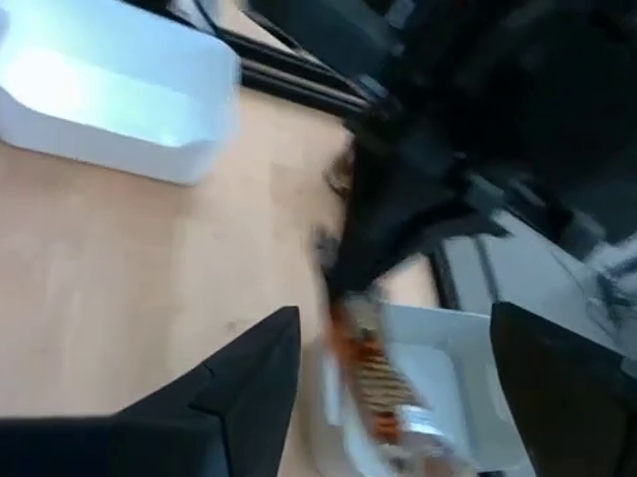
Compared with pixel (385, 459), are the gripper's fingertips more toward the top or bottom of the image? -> top
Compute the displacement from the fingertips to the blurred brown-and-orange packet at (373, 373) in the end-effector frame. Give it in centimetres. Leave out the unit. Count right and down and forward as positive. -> (-0.1, 4.9, 4.4)
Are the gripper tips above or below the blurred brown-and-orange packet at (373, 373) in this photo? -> above
